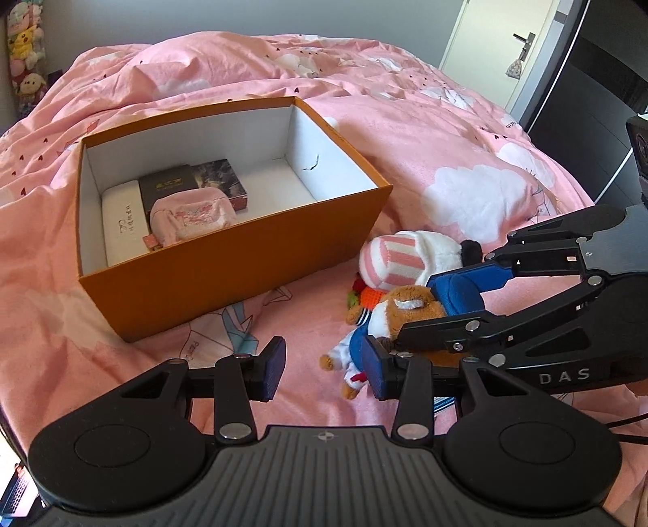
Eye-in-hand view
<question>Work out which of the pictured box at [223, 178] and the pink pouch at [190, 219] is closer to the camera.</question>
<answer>The pink pouch, I think.</answer>
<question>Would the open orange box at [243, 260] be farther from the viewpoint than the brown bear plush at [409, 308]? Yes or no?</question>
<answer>Yes</answer>
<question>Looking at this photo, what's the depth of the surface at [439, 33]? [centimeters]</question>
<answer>185.3 cm or so.</answer>
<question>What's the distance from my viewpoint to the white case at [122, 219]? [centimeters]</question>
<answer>Depth: 29.7 cm.</answer>
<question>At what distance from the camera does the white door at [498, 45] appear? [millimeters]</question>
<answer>I'd estimate 1532 mm.</answer>
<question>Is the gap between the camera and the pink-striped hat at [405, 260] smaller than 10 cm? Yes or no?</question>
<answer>No</answer>
